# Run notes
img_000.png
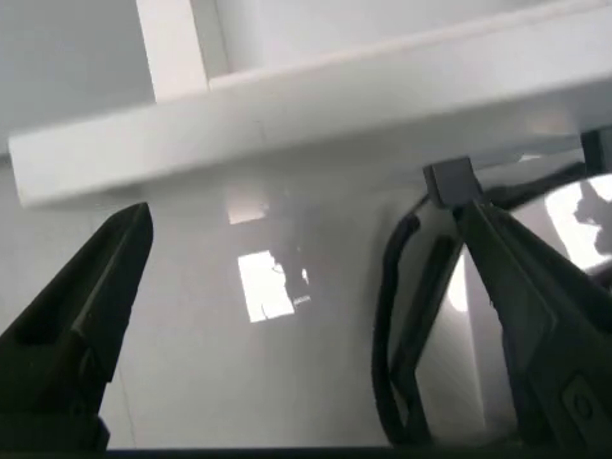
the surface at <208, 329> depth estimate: 625mm
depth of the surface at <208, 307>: 630mm
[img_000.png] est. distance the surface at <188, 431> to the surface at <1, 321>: 327mm
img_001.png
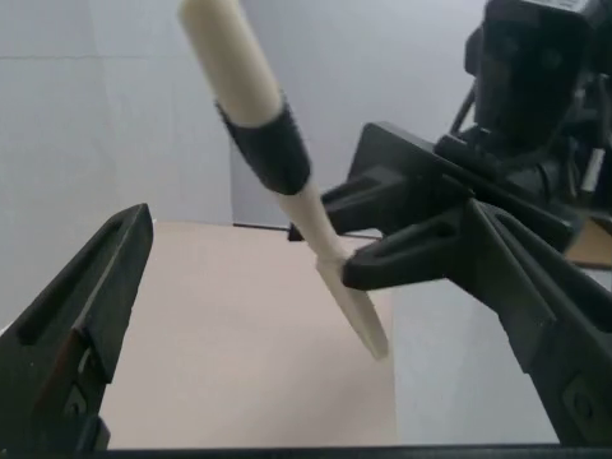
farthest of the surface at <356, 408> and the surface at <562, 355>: the surface at <356, 408>
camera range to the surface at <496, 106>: 216mm
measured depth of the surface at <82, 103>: 731mm
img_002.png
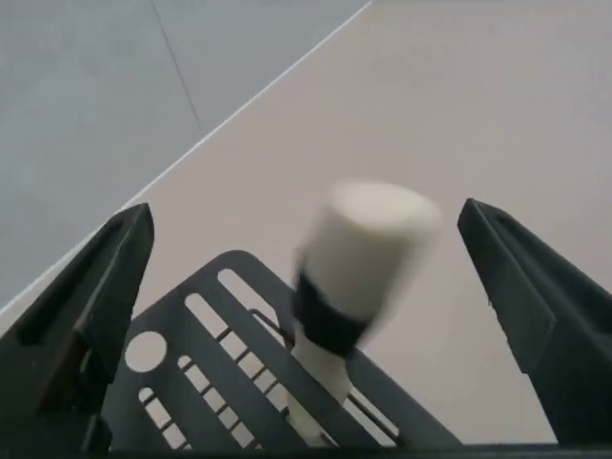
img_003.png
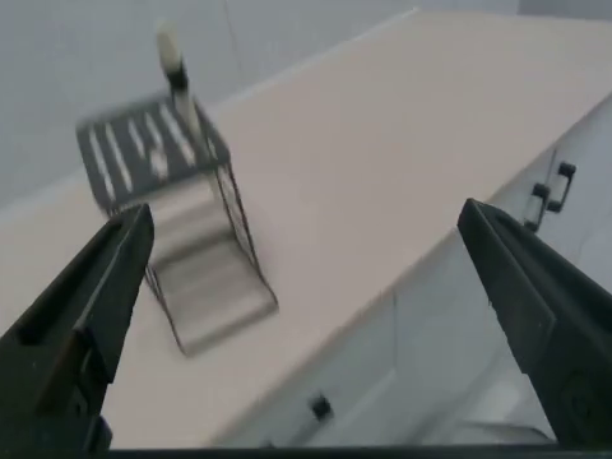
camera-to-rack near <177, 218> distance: 546mm
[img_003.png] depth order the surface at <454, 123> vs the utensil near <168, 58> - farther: the surface at <454, 123>
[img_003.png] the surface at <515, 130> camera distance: 648mm
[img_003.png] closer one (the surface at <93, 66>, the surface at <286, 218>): the surface at <286, 218>
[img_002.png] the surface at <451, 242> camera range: 457mm
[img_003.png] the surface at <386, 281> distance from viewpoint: 444mm
